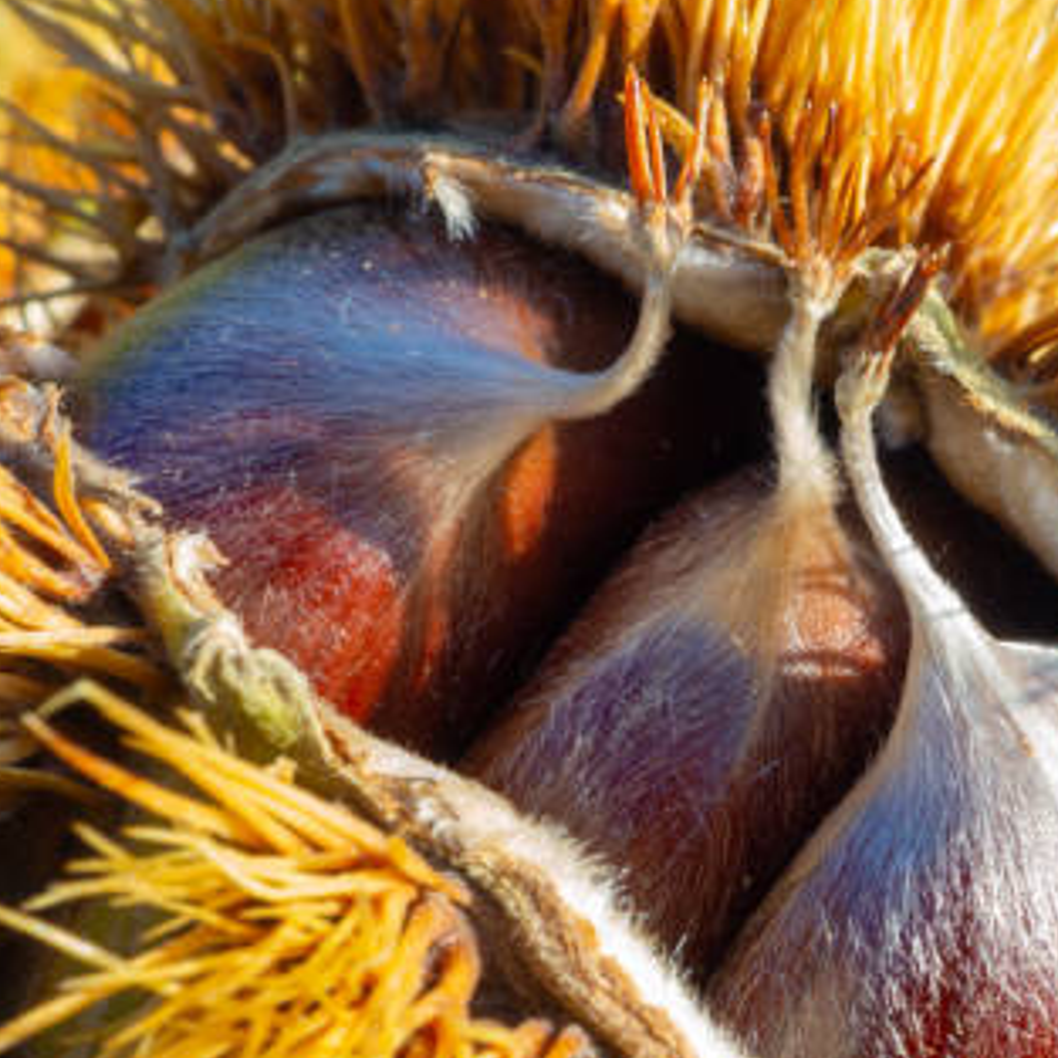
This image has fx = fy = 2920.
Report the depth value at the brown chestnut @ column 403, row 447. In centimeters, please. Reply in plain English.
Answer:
Maybe 10.7 cm.
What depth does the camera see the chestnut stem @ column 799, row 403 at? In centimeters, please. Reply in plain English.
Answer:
10.6 cm from the camera.
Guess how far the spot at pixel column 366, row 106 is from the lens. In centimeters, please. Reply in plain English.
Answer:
12.3 cm.
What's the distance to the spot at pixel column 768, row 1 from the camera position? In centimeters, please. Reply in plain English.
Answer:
About 11.3 cm from the camera.
